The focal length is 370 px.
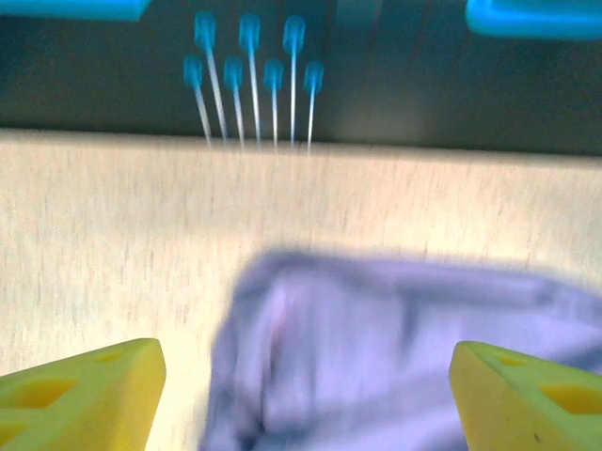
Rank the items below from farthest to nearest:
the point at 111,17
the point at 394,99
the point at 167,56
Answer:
1. the point at 394,99
2. the point at 167,56
3. the point at 111,17

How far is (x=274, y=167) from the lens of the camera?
15.09 inches

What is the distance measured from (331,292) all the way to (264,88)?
0.649ft

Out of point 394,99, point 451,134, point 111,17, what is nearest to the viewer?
point 111,17

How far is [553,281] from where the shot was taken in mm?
325

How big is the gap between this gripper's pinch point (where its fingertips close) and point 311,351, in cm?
20.8

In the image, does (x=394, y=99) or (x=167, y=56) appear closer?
(x=167, y=56)

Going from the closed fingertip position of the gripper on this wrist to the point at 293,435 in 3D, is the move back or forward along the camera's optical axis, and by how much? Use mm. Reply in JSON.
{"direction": "forward", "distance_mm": 167}

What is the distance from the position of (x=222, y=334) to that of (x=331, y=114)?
231mm

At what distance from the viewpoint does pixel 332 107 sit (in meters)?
0.357

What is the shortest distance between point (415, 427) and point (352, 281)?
120mm

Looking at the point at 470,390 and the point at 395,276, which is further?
the point at 395,276

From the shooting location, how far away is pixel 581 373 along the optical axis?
0.071m

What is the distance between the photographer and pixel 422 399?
0.274 m

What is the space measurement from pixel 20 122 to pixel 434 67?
432 millimetres

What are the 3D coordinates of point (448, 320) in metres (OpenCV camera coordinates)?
(0.123, 0.080, 0.305)

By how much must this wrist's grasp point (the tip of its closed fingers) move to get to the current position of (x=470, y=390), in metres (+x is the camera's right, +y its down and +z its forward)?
(0.038, 0.004, -0.009)

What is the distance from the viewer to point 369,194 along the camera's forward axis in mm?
368

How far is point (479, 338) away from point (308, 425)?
0.504 ft

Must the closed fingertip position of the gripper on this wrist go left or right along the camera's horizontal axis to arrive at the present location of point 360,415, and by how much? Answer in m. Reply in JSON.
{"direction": "right", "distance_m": 0.043}

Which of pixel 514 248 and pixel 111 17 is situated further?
pixel 514 248

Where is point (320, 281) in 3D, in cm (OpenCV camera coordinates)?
(1.7, 4.9, 32.0)

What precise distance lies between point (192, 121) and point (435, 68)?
9.53 inches

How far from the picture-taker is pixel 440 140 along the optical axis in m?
0.386

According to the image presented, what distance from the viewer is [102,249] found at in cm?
33.1

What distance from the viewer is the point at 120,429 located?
7.5 centimetres

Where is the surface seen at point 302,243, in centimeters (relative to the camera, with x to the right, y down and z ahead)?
(0.1, 1.7, 33.8)
